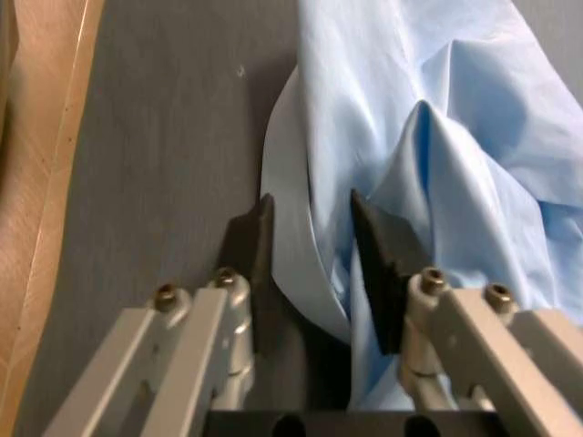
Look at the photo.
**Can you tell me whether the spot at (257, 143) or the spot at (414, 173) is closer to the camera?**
spot at (414, 173)

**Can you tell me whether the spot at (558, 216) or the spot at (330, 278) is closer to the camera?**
spot at (330, 278)

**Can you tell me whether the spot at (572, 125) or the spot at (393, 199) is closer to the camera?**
spot at (393, 199)

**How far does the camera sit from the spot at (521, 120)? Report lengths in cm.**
17.2

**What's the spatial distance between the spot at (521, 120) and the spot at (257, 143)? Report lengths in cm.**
16.0

